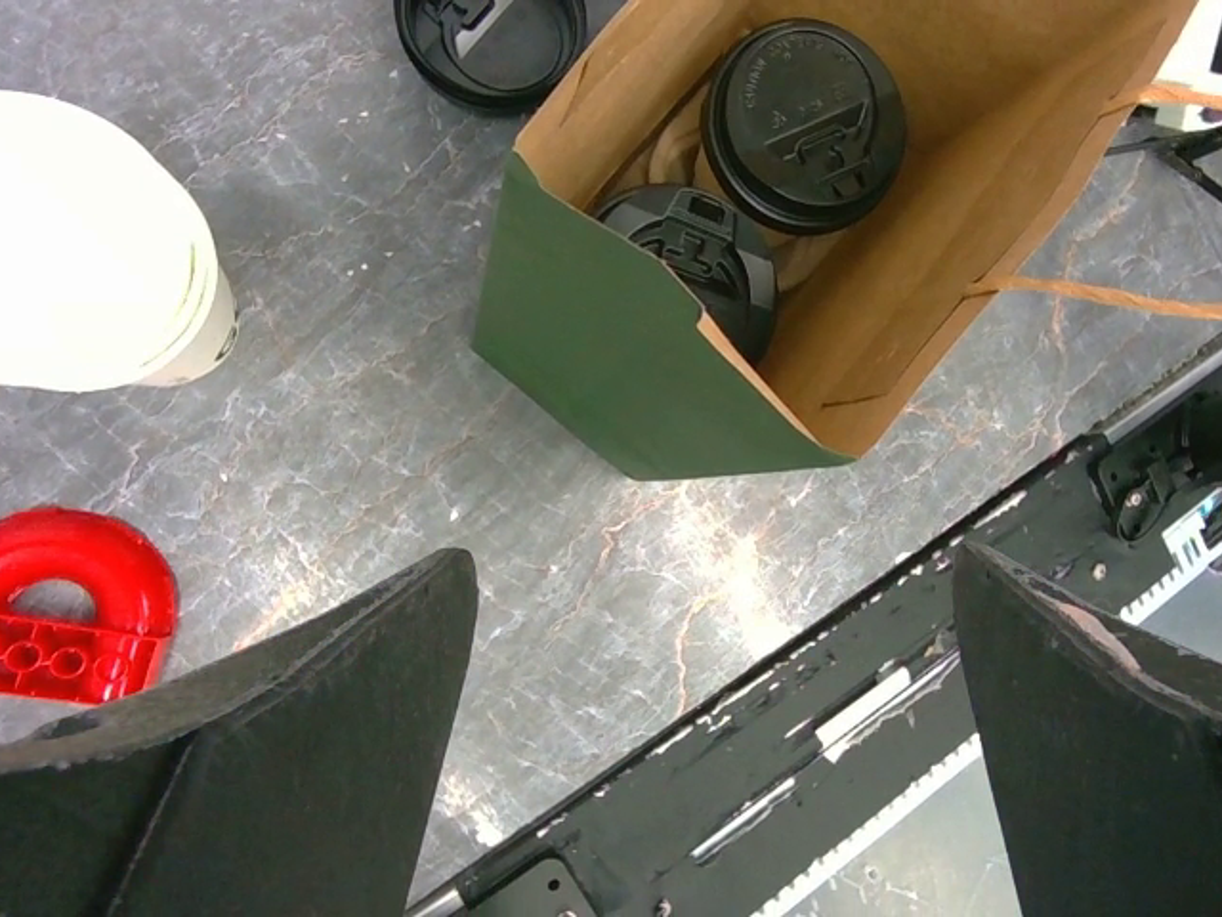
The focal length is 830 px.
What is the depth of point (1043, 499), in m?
0.546
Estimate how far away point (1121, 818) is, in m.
0.086
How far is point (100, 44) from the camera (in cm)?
37.7
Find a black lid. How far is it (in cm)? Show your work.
Position in the image: (800, 109)
Edges: (714, 172), (895, 82)
Size in pixels = √((895 − 714)² + (172 − 82)²) = 202 px
Real size ≈ 8.8 cm
Distance = focal length × real size / size in pixels = 830 × 8.8 / 202 = 36.2 cm
